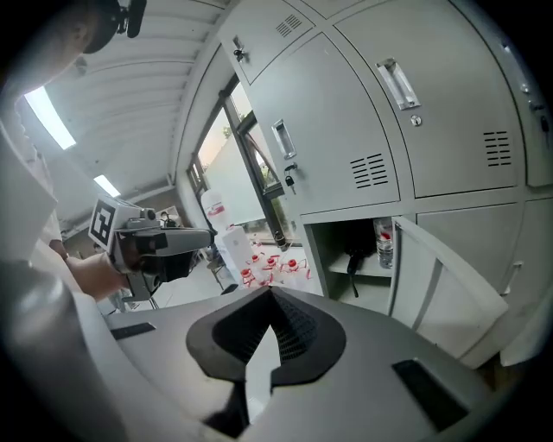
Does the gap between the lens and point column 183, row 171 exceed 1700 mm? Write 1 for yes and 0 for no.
1
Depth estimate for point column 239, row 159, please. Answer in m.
1.743 m or so.
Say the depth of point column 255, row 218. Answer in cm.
Looks like 204.6 cm.
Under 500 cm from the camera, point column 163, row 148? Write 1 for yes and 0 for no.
1
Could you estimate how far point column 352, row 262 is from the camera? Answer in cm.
Its depth is about 40.7 cm.
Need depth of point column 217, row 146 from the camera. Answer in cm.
Somewhere near 202.8 cm.
